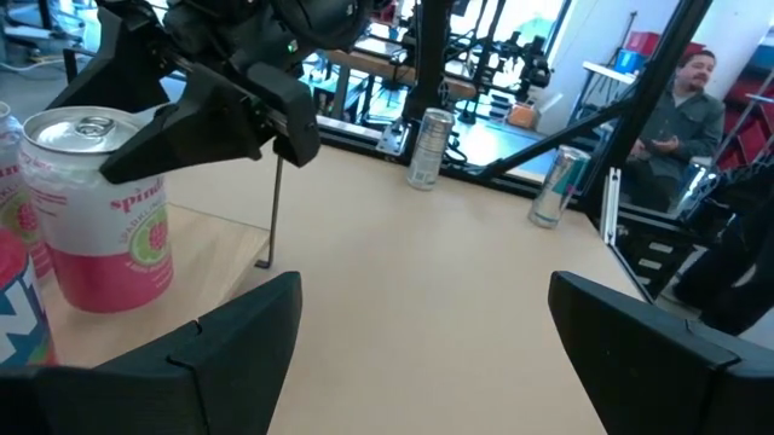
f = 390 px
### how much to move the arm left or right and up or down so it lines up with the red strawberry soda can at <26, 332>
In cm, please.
The in-plane displacement between the gripper axis and the red strawberry soda can at <26, 332> amounts to 16.5cm to the left and 4.5cm down.

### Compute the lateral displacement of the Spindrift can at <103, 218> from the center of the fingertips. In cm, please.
Seen from the wrist camera, the Spindrift can at <103, 218> is offset from the fingertips by 17.3cm to the left.

